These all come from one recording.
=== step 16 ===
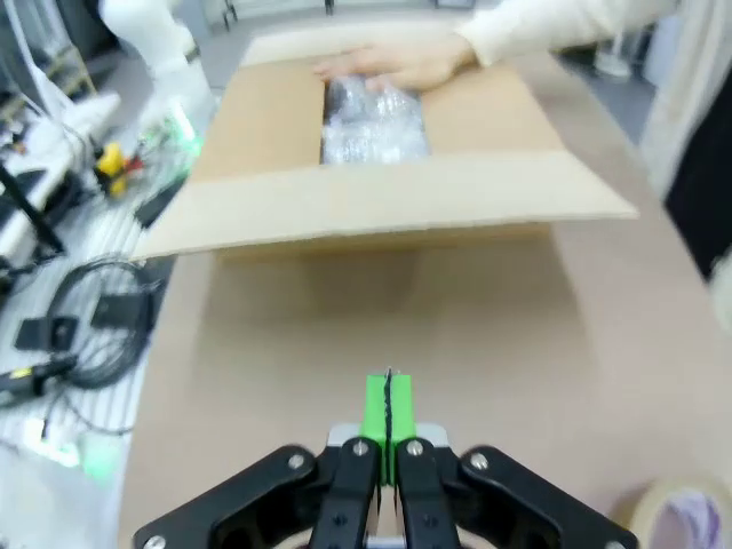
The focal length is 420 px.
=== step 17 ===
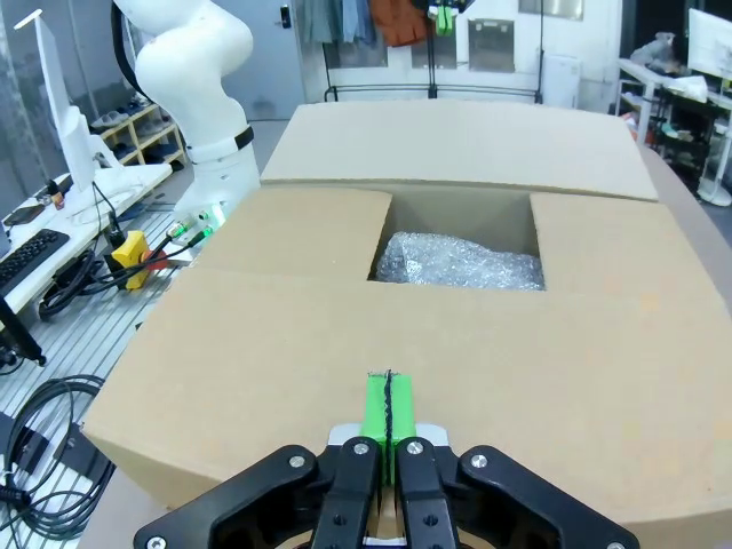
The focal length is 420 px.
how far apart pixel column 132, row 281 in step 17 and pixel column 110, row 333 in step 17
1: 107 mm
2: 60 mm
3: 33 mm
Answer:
1
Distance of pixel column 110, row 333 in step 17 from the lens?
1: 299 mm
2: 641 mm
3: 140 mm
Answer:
2
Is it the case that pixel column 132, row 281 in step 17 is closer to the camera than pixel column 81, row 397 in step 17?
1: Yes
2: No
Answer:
2
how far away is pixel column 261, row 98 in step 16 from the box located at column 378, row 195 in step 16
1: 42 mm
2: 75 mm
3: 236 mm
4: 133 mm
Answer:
3
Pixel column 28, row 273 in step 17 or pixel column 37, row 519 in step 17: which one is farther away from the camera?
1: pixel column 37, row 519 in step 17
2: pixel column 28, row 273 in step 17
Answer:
2
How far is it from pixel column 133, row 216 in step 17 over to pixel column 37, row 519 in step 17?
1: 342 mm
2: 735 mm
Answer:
2
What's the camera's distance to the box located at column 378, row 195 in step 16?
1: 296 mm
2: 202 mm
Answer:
1
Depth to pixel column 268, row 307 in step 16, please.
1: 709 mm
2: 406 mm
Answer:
2
